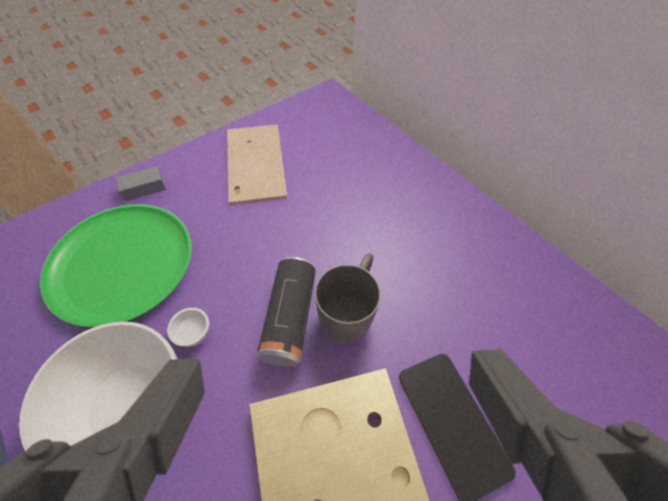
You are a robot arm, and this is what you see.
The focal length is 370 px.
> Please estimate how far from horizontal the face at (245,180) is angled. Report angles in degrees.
0 degrees
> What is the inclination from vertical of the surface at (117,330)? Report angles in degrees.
9 degrees
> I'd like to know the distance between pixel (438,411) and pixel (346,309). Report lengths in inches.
7 in
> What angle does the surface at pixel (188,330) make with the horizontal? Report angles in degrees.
0 degrees
